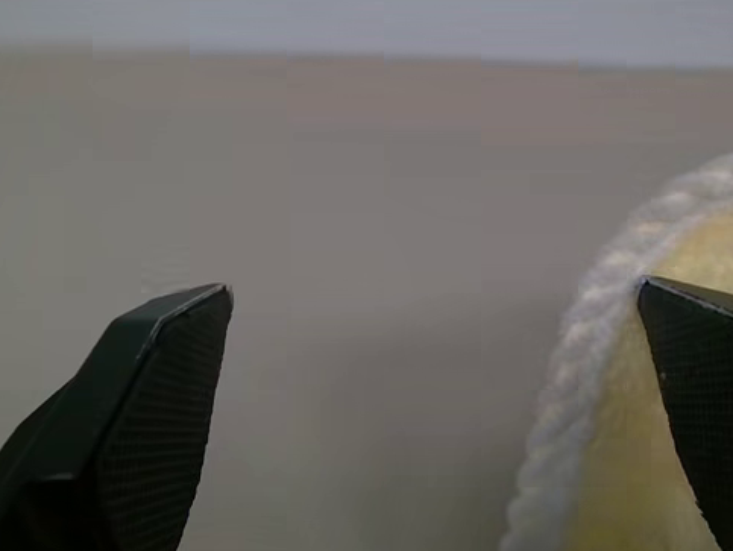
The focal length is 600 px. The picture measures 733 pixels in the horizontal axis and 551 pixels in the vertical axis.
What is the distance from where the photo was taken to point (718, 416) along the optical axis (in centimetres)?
7.9

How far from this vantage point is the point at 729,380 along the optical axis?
77 millimetres

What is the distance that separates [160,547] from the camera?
73 millimetres

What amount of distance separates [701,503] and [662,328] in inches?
1.01

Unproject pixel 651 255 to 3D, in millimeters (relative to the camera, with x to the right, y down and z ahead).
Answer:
(50, -4, 104)

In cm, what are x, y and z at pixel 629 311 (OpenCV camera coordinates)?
(4.4, 0.6, 10.0)

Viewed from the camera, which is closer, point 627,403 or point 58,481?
point 58,481

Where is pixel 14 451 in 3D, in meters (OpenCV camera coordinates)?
(-0.035, 0.018, 0.061)

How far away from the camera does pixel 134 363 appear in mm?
69

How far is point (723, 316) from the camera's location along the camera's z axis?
7.8 centimetres

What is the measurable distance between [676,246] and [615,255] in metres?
0.011

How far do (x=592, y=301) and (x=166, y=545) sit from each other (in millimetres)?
75

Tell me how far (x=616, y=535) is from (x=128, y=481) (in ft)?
0.277

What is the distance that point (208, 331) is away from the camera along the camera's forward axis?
9.2cm

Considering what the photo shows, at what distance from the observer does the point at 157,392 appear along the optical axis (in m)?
0.072

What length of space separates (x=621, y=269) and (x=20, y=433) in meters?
0.091

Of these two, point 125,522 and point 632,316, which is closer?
point 125,522

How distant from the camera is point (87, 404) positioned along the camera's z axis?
0.064 meters

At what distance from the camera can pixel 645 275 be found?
10.0 cm
